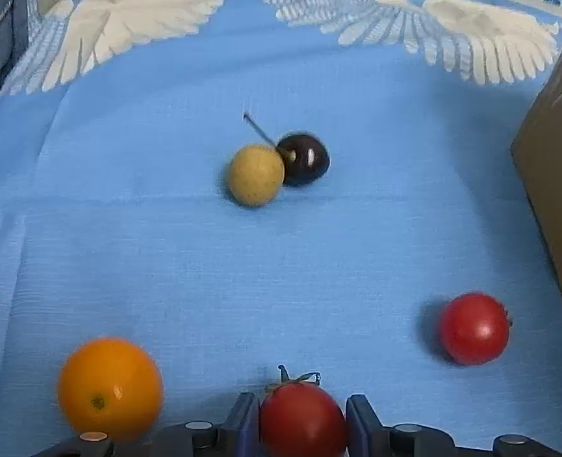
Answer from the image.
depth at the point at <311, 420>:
5 inches.
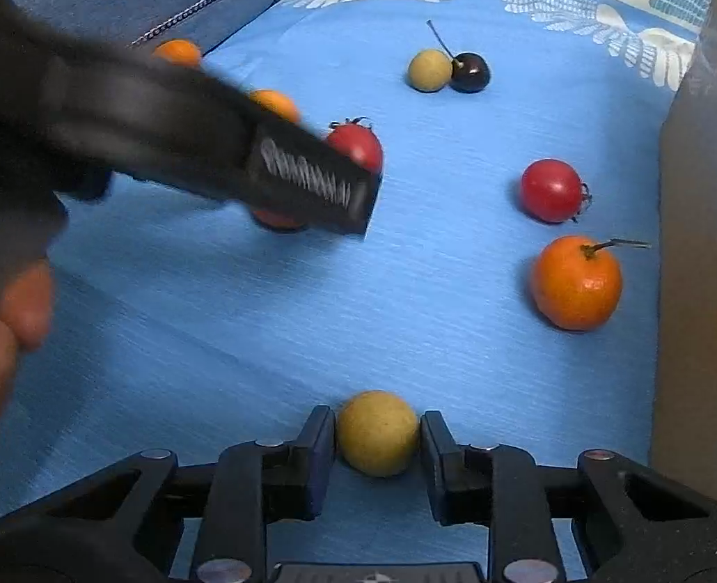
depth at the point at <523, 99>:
12 inches.
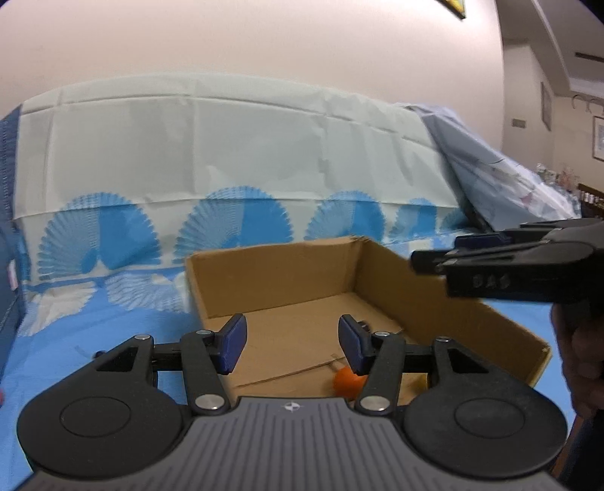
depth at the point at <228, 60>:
24 inches.
